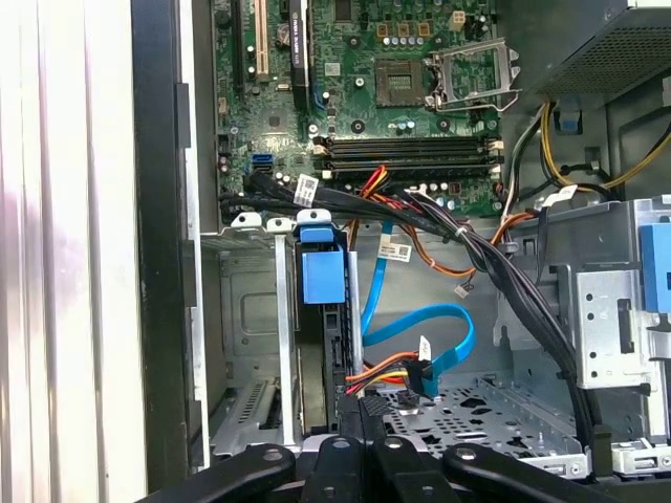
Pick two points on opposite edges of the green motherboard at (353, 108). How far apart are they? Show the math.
Physical size ≈ 23.4 cm
Opposite edges: (217, 108), (491, 108)
Apparent size = 491 - 217 = 274 px
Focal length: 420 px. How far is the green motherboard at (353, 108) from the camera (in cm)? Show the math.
Depth = focal length × physical size / apparent size = 420 × 23.4 / 274 = 35.9 cm
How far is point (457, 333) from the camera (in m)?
0.374
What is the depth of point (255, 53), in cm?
34.8
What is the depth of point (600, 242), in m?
0.245
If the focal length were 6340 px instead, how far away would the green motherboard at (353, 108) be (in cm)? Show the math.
Depth = focal length × physical size / apparent size = 6340 × 23.4 / 274 = 541.4 cm
